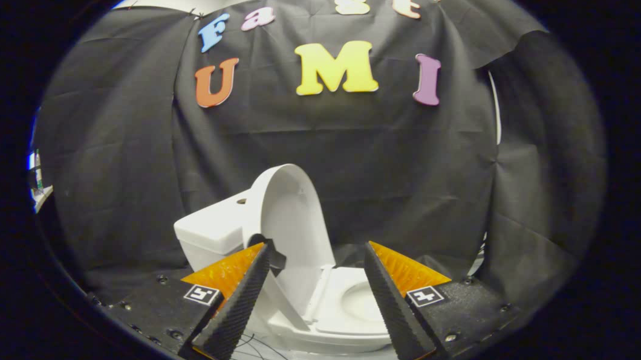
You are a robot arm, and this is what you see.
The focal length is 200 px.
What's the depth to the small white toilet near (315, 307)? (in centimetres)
around 40.2 centimetres
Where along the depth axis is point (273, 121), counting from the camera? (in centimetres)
around 97.7 centimetres
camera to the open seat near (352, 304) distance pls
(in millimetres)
around 471 millimetres
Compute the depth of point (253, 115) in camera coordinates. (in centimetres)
around 98.4 centimetres
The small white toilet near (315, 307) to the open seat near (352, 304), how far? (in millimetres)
around 140 millimetres
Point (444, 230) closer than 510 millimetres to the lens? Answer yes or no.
no
